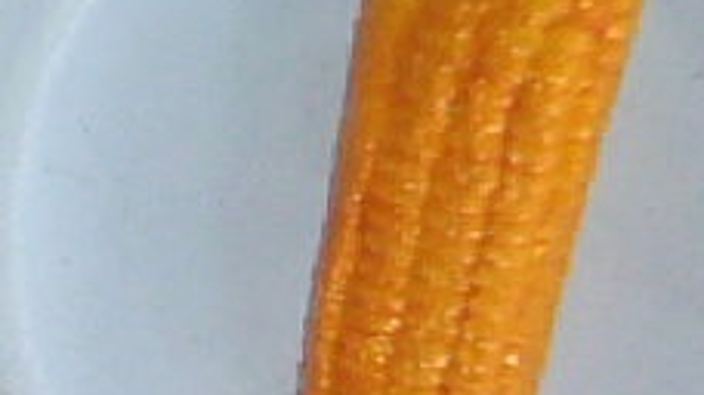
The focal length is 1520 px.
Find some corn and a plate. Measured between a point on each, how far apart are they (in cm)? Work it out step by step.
Corn: pixel (467, 239), depth ~ 24.2 cm
Plate: pixel (134, 180), depth ~ 29.8 cm
Offset across the image ~ 6.1 cm
Depth offset = 29.8 - 24.2 = 5.6 cm
Total distance = sqrt(offset across the image**2 + depth offset**2) = sqrt(6.1**2 + 5.6**2) = 8.3 cm
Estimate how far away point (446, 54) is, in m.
0.242
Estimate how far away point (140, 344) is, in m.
0.298
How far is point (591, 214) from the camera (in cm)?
28.3
